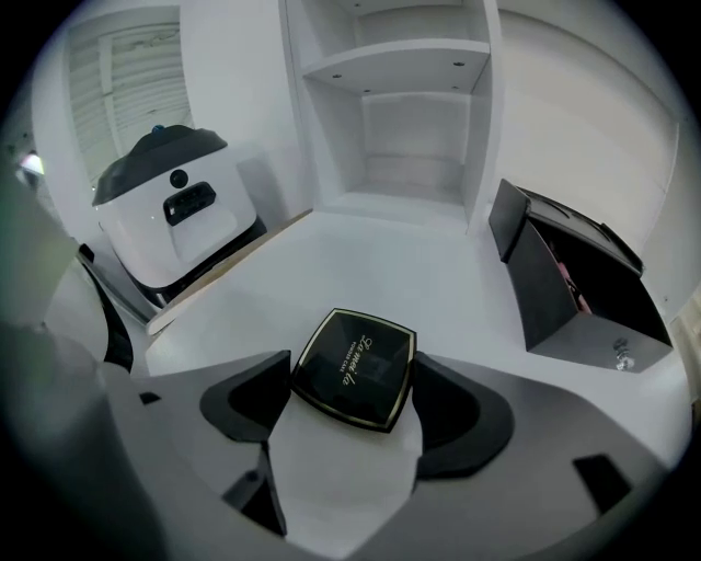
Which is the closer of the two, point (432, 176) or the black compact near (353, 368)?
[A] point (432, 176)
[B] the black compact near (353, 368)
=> B
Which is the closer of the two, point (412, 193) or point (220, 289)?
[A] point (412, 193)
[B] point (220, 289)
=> B
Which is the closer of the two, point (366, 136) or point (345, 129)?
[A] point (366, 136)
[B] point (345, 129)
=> B
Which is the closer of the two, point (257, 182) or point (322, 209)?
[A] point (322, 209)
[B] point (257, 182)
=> A
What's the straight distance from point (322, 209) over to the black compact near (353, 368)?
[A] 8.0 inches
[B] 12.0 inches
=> B
